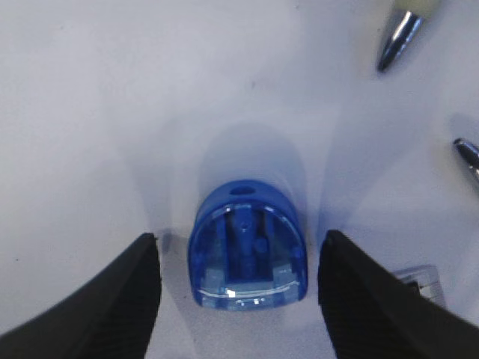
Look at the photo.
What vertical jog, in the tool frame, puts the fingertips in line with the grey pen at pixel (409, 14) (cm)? up 6.9 centimeters
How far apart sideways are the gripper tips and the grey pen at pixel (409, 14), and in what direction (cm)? right 4.7 centimeters
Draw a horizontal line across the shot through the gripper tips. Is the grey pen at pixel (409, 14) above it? yes
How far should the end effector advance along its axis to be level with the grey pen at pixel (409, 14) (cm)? 0.7 centimeters
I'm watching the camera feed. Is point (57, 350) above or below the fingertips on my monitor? below
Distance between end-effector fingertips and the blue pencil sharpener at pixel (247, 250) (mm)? 11 millimeters
